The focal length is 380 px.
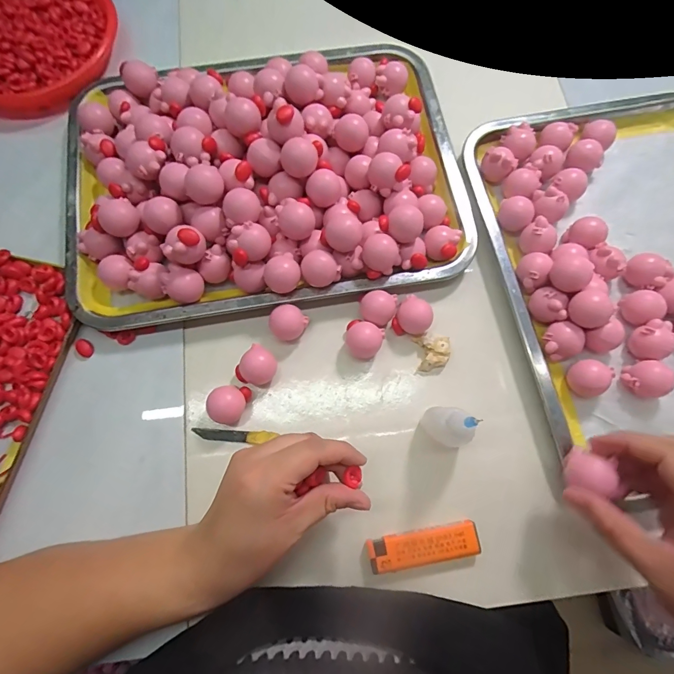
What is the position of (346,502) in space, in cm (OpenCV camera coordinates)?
(0.6, 10.6, 24.5)

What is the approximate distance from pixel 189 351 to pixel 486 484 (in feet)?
0.876

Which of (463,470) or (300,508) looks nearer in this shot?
(300,508)

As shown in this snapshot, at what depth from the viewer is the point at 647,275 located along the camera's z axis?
1.064 ft

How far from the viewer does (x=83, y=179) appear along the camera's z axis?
1.158ft

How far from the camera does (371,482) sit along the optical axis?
0.304 meters

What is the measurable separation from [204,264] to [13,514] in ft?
0.784

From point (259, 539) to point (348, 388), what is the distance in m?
0.140

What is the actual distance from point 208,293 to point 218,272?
0.067 feet

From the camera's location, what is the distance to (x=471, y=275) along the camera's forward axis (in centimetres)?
35.3

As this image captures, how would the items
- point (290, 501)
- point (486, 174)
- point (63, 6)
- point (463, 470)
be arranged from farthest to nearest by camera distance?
1. point (63, 6)
2. point (486, 174)
3. point (463, 470)
4. point (290, 501)

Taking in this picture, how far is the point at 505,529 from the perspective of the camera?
29.2 centimetres

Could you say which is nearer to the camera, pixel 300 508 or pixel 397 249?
pixel 300 508

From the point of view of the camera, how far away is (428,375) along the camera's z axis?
32.6cm

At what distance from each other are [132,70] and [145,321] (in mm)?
243

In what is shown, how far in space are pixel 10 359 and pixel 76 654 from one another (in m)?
0.224

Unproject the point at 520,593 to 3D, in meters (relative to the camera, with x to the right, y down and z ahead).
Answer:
(0.133, 0.186, 0.279)

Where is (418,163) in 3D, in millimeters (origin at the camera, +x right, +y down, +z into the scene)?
(74, -157, 348)

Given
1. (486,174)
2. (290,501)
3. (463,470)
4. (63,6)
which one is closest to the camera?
(290,501)

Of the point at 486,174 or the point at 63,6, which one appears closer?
the point at 486,174

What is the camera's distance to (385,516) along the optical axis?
296 millimetres

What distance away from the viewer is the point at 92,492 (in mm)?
295

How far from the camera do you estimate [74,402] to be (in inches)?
12.32
